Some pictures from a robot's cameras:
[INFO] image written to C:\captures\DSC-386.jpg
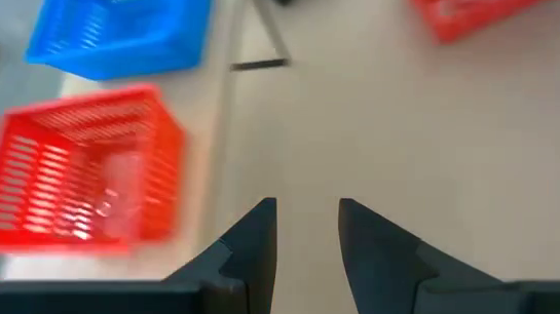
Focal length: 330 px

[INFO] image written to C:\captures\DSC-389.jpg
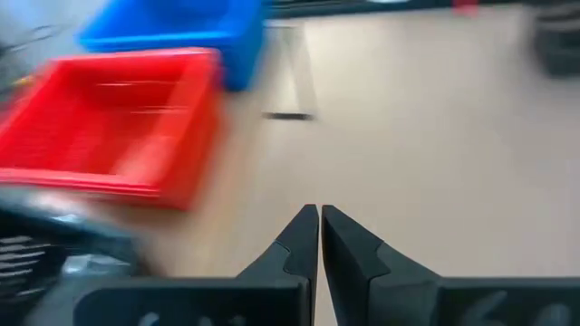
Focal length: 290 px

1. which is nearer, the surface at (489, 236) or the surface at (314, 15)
surface at (489, 236)
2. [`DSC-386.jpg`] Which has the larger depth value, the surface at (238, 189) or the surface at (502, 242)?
surface at (238, 189)
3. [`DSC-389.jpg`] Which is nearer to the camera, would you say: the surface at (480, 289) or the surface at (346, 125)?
surface at (480, 289)
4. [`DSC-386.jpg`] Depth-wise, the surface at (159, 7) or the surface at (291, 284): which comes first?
surface at (291, 284)
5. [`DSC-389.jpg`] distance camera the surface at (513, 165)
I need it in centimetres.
34.8
